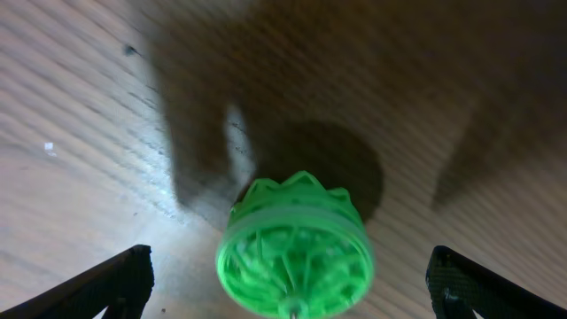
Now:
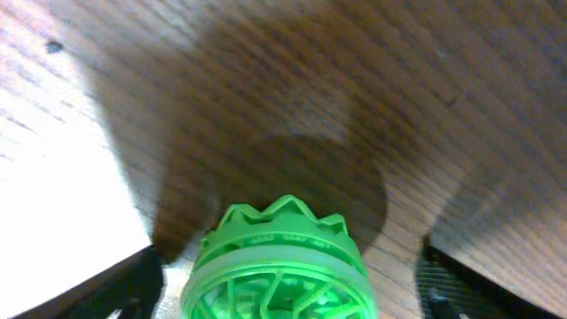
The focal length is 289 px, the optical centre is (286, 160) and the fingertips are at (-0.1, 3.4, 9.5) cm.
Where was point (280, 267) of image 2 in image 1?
[296, 219]
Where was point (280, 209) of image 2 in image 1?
[296, 181]
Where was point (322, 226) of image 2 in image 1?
[330, 195]
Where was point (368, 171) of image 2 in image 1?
[367, 152]
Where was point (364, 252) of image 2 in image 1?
[366, 222]
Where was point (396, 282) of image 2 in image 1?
[394, 253]
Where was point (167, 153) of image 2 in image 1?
[206, 133]
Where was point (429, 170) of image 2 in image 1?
[418, 152]
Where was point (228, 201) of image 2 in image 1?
[253, 177]
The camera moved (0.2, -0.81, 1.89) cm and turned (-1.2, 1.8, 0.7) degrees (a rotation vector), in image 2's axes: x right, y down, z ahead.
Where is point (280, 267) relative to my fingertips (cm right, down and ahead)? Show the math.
Same point in image 1: (296, 219)
Lens distortion: small
Without the rotation = (296, 219) rotated by (1.2, -1.8, -0.7) degrees = (288, 213)
Shift in y = 213 - 267 = -54 px
Pixels from centre = 213 - 160 = 53 px
Depth = (focal length * move down - pixels from centre * move ahead) / shift = (289 * (-0.81) - 53 * 1.89) / (-54) = (-234.09 - 100.17) / (-54) = -334.26 / (-54) = 6.2 cm
Right of the camera = (x - centre x) * depth / focal length = (280 - 286) * 6.2 / 289 = -0.1 cm
Down from the camera = (y - centre y) * depth / focal length = (267 - 160) * 6.2 / 289 = 2.3 cm
From the fingertips = (right, down, depth) - fingertips = (-0.1, 2.3, 6.2) - (-0.1, 3.4, 9.5) = (0.0, -1.1, -3.3) cm
Between the fingers? no
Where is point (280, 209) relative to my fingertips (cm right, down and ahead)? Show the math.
Same point in image 1: (296, 181)
Lens distortion: small
Without the rotation = (296, 181) rotated by (1.2, -1.8, -0.7) degrees = (287, 175)
Shift in y = 175 - 209 = -34 px
Pixels from centre = 175 - 160 = 15 px
Depth = (focal length * move down - pixels from centre * move ahead) / shift = (289 * (-0.81) - 15 * 1.89) / (-34) = (-234.09 - 28.35) / (-34) = -262.44 / (-34) = 7.7 cm
Right of the camera = (x - centre x) * depth / focal length = (280 - 286) * 7.7 / 289 = -0.2 cm
Down from the camera = (y - centre y) * depth / focal length = (209 - 160) * 7.7 / 289 = 1.3 cm
From the fingertips = (right, down, depth) - fingertips = (-0.2, 1.3, 7.7) - (-0.1, 3.4, 9.5) = (-0.1, -2.1, -1.8) cm
Between the fingers? no
